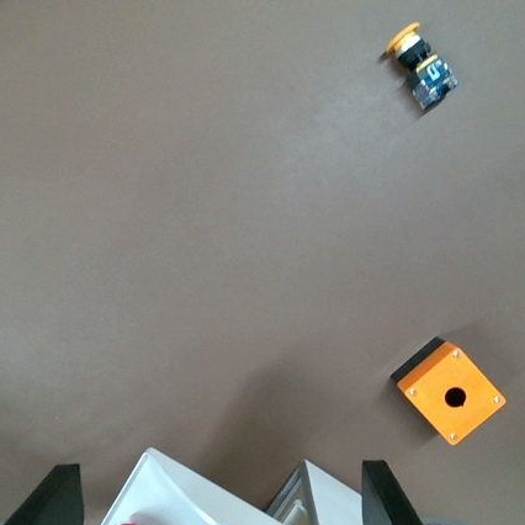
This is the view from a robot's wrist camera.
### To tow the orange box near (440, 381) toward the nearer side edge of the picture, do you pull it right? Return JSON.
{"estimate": "yes"}

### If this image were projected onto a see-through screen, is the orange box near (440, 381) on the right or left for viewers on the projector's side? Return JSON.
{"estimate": "right"}

